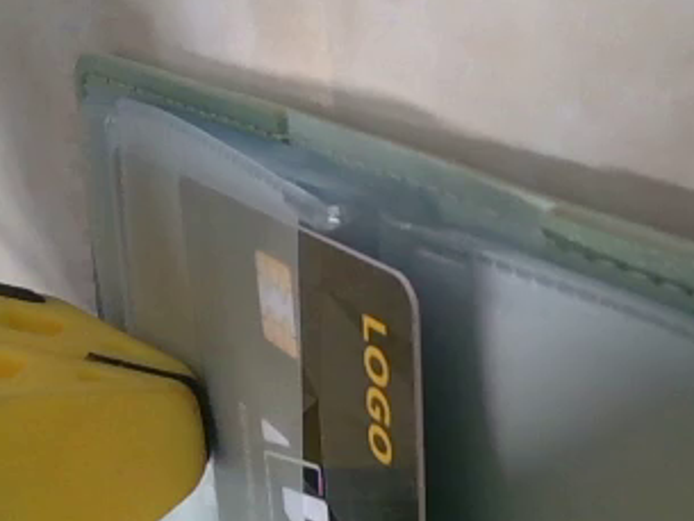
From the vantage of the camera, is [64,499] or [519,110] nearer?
[519,110]

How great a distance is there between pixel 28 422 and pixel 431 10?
0.07 meters

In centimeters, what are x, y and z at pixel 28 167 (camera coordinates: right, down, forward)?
(-6.8, -2.0, 19.7)

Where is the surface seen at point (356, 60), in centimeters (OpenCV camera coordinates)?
(0.1, -2.2, 10.0)

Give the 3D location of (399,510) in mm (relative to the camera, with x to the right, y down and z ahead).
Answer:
(6, 26, 93)

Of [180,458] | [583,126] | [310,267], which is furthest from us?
[180,458]

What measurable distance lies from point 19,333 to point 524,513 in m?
0.08

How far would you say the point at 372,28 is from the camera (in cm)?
9.6

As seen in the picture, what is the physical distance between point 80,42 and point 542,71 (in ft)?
0.34

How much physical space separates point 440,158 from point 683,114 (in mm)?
29

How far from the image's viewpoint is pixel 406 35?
0.09 m

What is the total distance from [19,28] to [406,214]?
0.379 ft

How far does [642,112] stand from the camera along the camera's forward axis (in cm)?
7.2

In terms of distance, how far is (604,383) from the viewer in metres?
0.08

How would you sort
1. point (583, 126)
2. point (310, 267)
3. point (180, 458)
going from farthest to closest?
point (180, 458) → point (310, 267) → point (583, 126)

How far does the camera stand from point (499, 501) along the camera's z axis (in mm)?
94

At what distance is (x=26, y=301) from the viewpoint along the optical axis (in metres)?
0.15

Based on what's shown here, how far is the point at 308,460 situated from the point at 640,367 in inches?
1.78

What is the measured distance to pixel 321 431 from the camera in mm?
104

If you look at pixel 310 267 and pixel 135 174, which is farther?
pixel 135 174

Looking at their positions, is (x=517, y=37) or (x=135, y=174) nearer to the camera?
(x=517, y=37)

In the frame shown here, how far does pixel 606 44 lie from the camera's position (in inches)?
2.87

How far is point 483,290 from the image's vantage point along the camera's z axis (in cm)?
9.1
